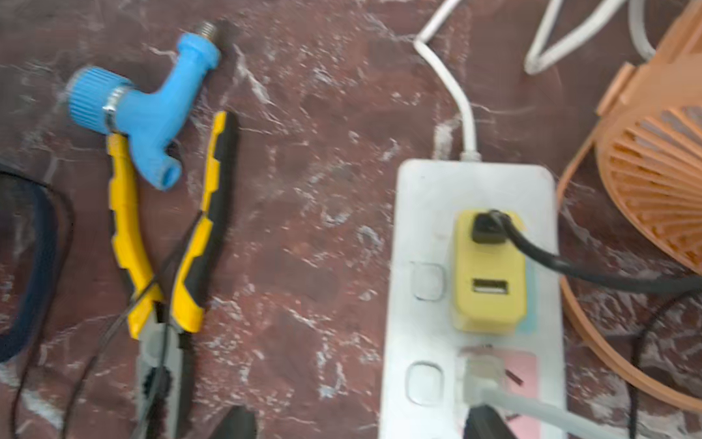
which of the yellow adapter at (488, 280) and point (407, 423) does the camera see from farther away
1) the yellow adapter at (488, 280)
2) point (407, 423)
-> 2)
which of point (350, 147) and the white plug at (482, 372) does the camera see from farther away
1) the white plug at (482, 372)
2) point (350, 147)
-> 2)
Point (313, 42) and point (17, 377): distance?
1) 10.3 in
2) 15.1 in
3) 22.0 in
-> 1)
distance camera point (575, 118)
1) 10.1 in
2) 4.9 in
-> 1)
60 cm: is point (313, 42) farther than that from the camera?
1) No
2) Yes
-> 1)
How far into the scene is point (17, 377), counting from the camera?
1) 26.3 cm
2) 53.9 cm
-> 1)
